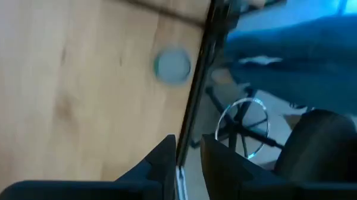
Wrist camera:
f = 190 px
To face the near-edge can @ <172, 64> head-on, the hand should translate 0.3 centimeters to the left and 0.9 centimeters up.
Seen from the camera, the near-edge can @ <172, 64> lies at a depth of 37.0 centimeters.
